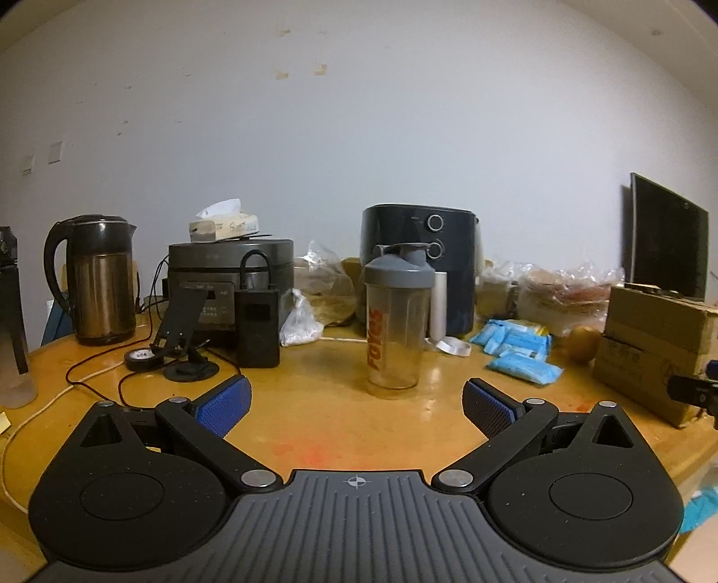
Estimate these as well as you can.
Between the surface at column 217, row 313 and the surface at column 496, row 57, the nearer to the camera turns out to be the surface at column 217, row 313.
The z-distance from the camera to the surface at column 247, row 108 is 96 cm.
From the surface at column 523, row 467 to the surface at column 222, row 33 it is 145 cm.
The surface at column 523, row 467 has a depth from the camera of 6 cm.
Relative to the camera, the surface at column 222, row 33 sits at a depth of 88 cm.
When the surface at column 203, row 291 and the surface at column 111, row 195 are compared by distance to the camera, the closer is the surface at column 203, row 291.
